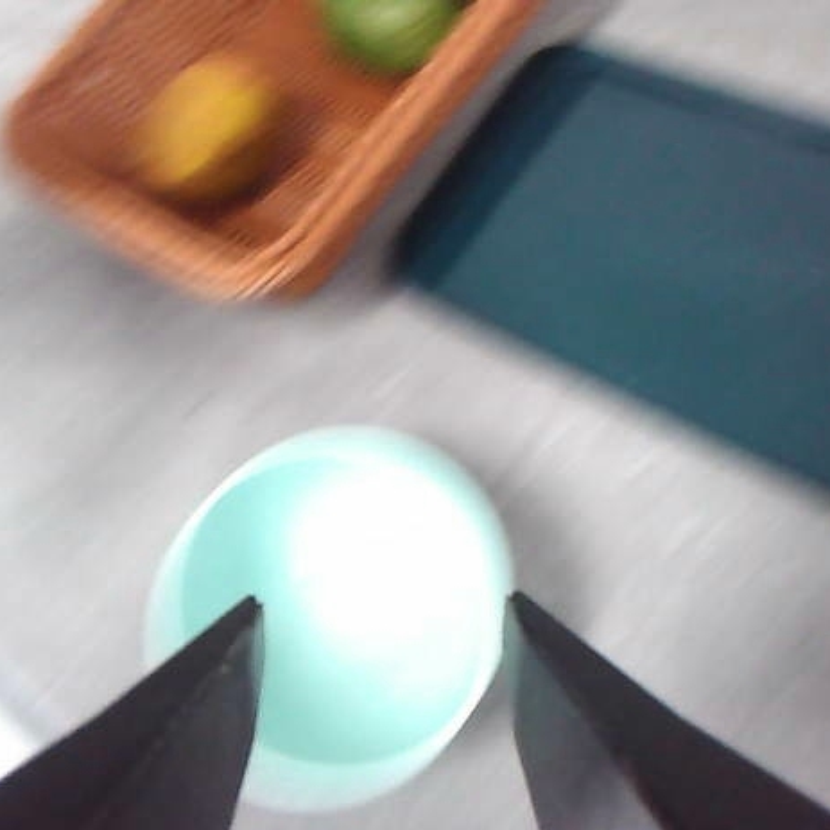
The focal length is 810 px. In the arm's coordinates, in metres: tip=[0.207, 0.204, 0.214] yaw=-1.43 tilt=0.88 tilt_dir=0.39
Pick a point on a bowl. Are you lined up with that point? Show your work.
Bowl: at (332, 612)
Spot straight below the gripper: (530, 747)
Error right in the image ≈ -0.074 m
Error up in the image ≈ 0.051 m
Image right, in the arm's axes = (cos(yaw), sin(yaw)) = (cos(-1.43), sin(-1.43)) = (0.140, -0.990)
Image up, in the arm's axes = (-sin(yaw), cos(yaw)) = (0.990, 0.140)
Move = error right × image right + error up × image up = -0.074 × (0.140, -0.990) + 0.051 × (0.990, 0.140) = (0.040, 0.080) m
New position = tip + move = (0.207, 0.204) + (0.040, 0.080) = (0.247, 0.284) m
Distance to move = √(0.040² + 0.080²) = 0.089 m
Lined up (within 0.02 m)? 0.089 ≥ 0.02, so no
